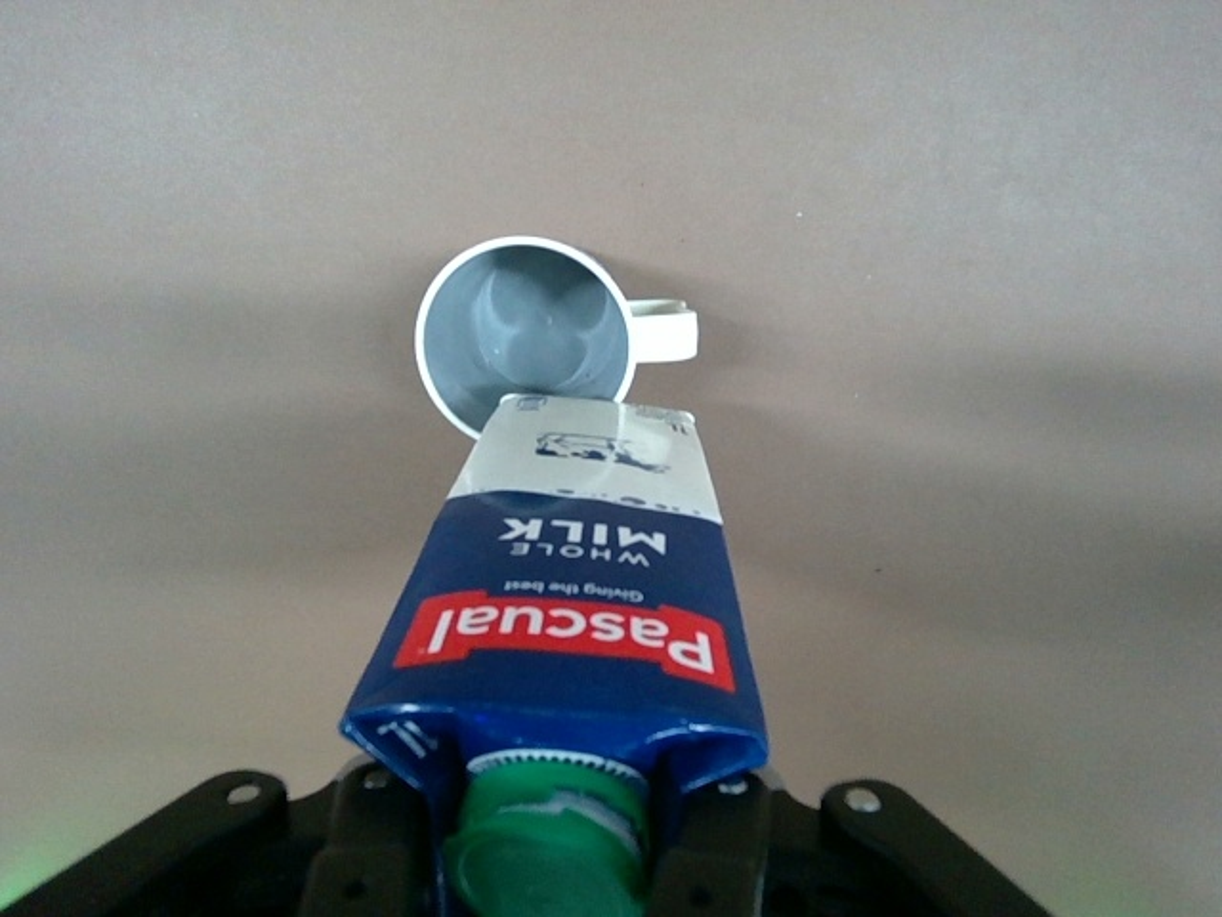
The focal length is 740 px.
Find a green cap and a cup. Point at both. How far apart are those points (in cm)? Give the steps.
Green cap: at (550, 851), depth ≈ 10.1 cm
Cup: at (527, 352), depth ≈ 37.2 cm
Difference in the image plane ≈ 11.6 cm
Depth difference = 37.2 - 10.1 = 27.1 cm
Distance = √(difference in the image plane² + depth difference²) = √(11.6² + 27.1²) = 29.5 cm
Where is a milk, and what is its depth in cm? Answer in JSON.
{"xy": [562, 612], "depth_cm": 12.2}
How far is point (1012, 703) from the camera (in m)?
0.43
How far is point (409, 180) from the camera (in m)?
0.35
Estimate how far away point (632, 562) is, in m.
0.14
